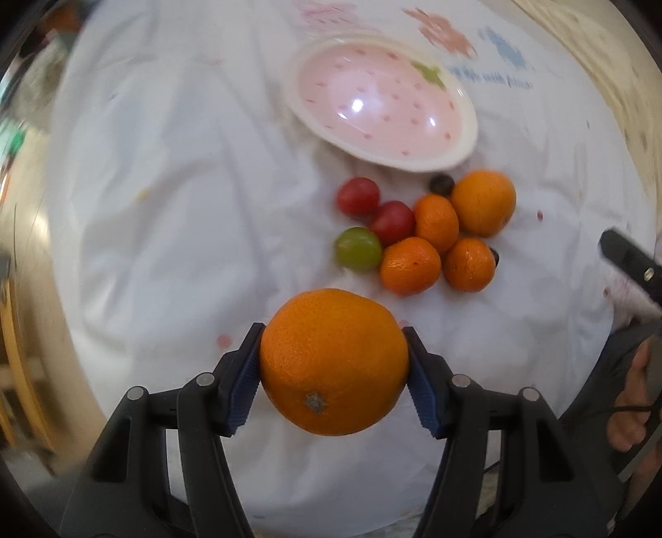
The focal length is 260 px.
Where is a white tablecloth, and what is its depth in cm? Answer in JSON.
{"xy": [166, 207], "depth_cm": 17.2}
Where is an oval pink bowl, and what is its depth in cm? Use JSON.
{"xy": [466, 143], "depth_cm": 21.6}
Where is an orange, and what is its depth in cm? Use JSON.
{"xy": [334, 361], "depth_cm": 8.0}
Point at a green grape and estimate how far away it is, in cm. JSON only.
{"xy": [358, 249], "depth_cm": 17.9}
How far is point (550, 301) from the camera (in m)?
0.21
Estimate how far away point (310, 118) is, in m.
0.21
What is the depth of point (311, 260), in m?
0.20
